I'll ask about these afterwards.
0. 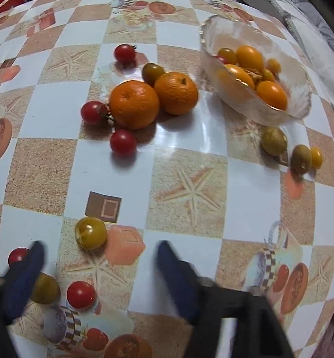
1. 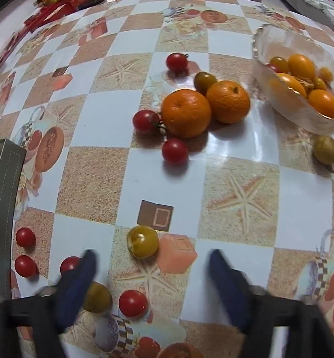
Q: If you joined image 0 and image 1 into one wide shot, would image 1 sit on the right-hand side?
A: no
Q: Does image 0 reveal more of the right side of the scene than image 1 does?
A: yes
